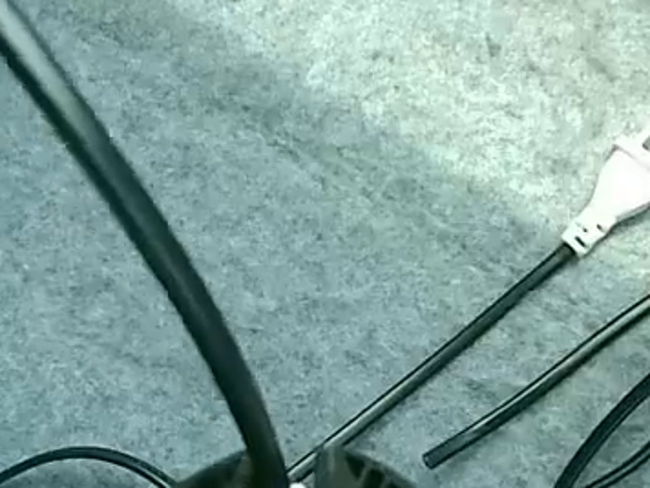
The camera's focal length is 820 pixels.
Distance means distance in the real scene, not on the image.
How long would a straight line from pixel (366, 238) to pixel (371, 222) be?
Answer: 6 millimetres
How long would a straight line from pixel (15, 258) to pixel (356, 207) be?
Answer: 125 millimetres
How long would a straight line from pixel (99, 205) to pixel (451, 399) be?
Answer: 144 millimetres
How far away from the viewer does pixel (451, 399) sit?
Answer: 261 millimetres
